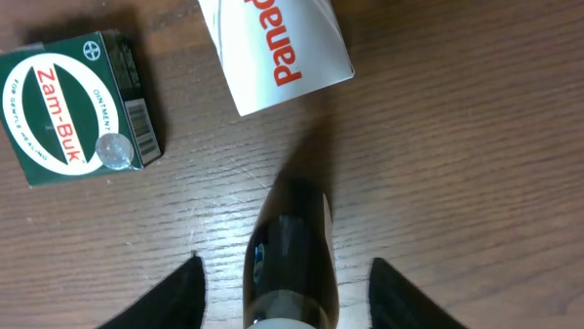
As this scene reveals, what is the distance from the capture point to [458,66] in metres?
0.148

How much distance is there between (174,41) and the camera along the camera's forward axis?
15.5cm

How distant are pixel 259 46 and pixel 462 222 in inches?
5.40

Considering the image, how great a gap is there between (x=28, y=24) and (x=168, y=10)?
0.244 ft

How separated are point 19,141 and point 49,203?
0.054 meters

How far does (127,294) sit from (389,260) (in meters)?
0.166

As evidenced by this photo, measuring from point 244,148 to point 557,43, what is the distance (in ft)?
0.504

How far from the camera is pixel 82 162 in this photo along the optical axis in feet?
0.485

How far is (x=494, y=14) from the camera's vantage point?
0.141 meters

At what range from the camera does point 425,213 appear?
0.170m

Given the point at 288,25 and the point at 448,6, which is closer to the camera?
the point at 288,25

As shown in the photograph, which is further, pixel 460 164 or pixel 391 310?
pixel 460 164

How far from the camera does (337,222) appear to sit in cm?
17.5

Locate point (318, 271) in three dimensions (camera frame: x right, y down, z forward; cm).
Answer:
(0.9, 3.5, 10.3)

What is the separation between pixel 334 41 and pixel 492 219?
126 millimetres

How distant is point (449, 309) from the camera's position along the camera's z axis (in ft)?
0.610

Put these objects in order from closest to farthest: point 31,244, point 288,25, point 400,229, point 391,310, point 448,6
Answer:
point 391,310, point 288,25, point 448,6, point 400,229, point 31,244

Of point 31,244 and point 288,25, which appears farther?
point 31,244

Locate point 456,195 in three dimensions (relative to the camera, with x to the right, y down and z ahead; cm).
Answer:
(8.6, 1.6, 16.6)

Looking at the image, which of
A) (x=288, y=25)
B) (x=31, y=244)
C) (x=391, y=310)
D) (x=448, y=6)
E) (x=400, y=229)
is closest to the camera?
(x=391, y=310)

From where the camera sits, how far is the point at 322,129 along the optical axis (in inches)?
6.35

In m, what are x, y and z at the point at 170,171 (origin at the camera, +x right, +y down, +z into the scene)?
(-0.068, 0.004, 0.174)

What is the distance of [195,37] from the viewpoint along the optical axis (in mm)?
153
